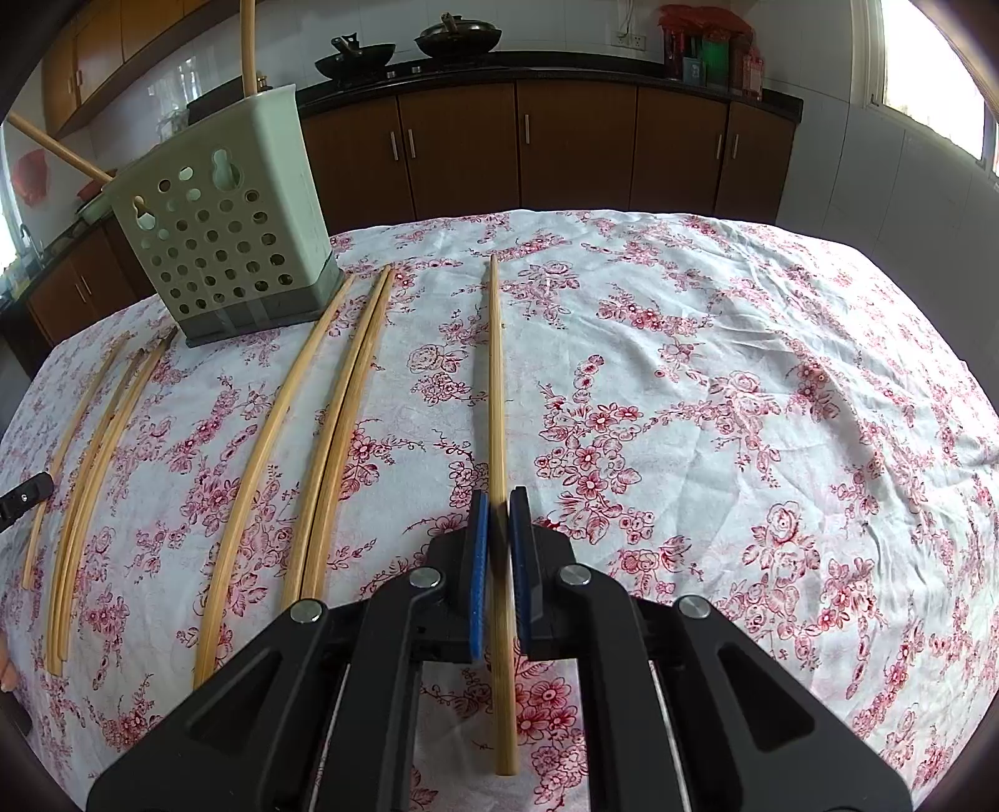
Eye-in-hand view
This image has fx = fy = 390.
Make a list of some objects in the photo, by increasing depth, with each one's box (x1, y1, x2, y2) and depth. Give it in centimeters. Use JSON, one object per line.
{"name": "brown wooden cabinet", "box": [714, 102, 795, 224], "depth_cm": 99.0}
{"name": "brown wooden cabinet", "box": [629, 87, 728, 215], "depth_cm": 102.5}
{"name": "brown wooden cabinet", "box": [302, 96, 415, 233], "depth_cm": 103.8}
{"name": "brown wooden cabinet", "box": [517, 80, 637, 210], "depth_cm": 105.5}
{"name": "brown wooden cabinet", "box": [399, 83, 519, 219], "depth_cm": 105.8}

